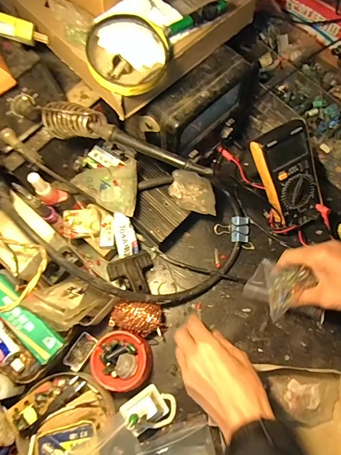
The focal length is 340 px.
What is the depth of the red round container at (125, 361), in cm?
49.8
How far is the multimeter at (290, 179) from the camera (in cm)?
53.0
